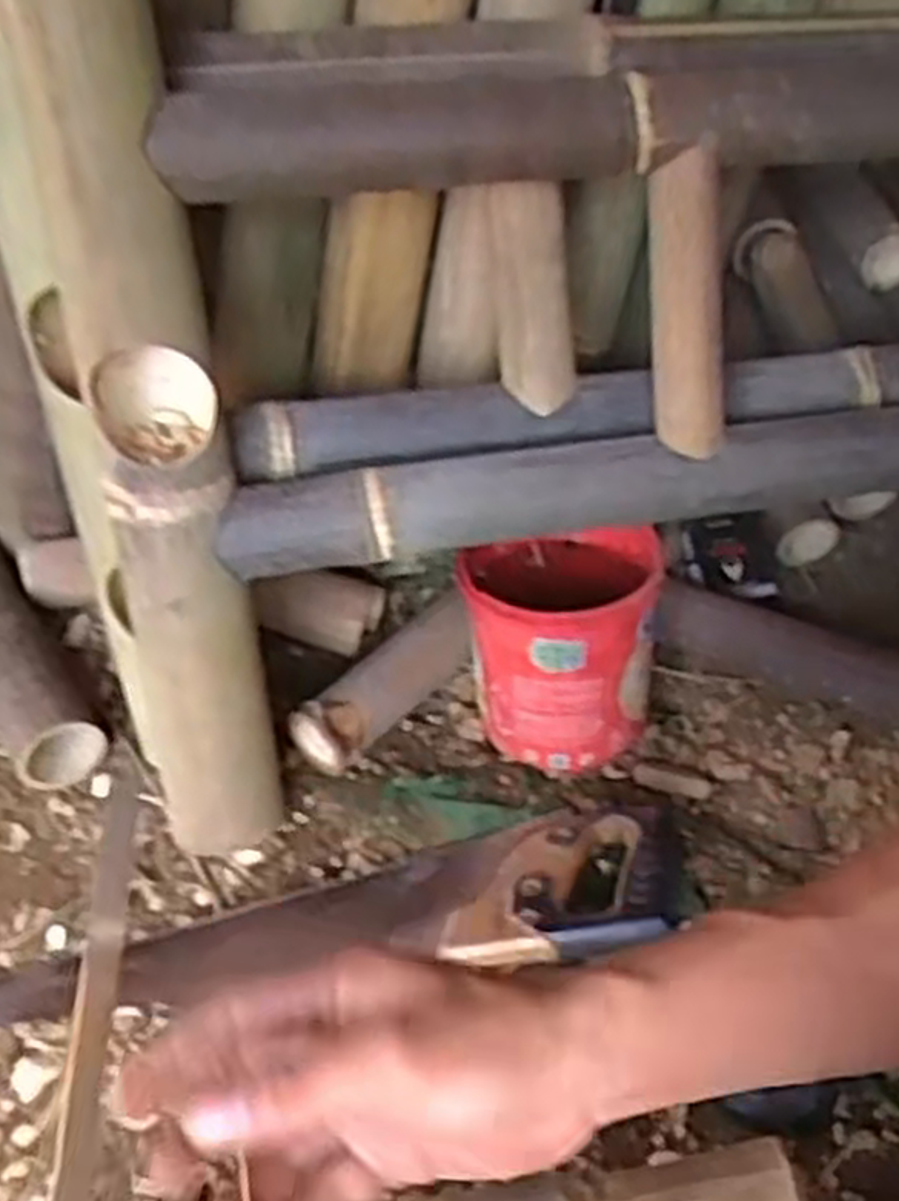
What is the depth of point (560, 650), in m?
0.82
